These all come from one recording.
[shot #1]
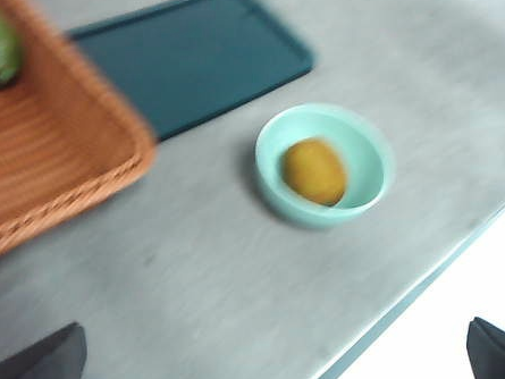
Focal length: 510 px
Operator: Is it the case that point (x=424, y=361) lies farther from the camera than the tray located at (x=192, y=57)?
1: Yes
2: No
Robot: 2
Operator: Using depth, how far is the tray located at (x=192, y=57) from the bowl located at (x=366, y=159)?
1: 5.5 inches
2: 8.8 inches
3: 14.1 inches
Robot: 2
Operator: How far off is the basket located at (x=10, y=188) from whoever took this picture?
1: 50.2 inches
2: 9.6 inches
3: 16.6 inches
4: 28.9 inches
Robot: 3
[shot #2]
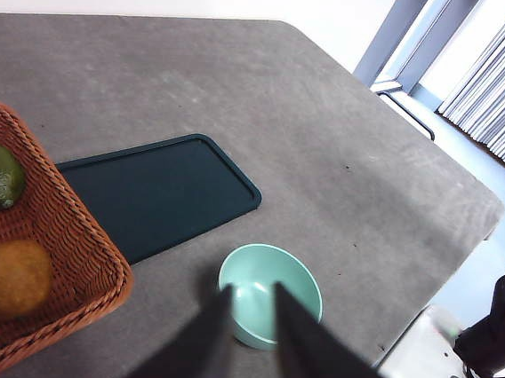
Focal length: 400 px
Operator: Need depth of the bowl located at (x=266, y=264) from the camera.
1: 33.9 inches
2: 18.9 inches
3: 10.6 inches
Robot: 2
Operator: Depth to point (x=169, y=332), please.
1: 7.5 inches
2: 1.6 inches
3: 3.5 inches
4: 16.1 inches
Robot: 4
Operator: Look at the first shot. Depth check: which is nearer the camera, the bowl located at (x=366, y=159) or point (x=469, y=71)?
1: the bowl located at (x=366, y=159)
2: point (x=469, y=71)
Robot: 1
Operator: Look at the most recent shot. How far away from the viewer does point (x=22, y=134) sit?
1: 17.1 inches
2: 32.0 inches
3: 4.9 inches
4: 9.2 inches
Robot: 1
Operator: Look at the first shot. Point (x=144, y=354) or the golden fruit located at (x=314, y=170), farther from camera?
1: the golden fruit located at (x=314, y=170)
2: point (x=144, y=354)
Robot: 1
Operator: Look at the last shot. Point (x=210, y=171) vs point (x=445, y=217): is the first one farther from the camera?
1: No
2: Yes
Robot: 1
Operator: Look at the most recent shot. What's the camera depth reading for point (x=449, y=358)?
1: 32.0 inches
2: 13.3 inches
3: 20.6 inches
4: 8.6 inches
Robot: 3
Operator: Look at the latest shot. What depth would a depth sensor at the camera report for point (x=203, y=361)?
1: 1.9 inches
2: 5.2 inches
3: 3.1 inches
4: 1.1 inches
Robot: 3
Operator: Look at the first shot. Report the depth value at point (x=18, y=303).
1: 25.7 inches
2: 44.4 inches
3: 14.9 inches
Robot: 3
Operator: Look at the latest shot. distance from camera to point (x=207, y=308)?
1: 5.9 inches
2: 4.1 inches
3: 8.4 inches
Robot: 2
